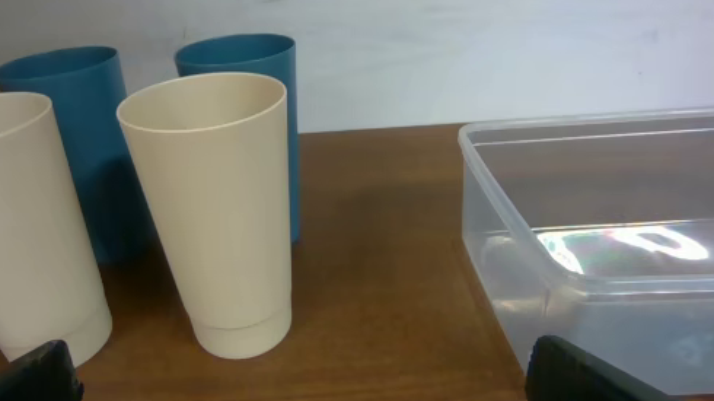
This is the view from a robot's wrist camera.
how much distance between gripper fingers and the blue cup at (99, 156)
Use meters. approximately 0.312 metres
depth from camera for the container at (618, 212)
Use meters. approximately 0.390 metres
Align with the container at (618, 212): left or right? right
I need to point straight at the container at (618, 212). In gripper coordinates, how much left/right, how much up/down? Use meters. 0.258 metres right, 0.111 metres down
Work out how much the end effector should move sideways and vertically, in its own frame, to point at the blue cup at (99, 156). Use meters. 0.158 metres left, 0.058 metres down
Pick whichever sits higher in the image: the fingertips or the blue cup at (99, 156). the blue cup at (99, 156)
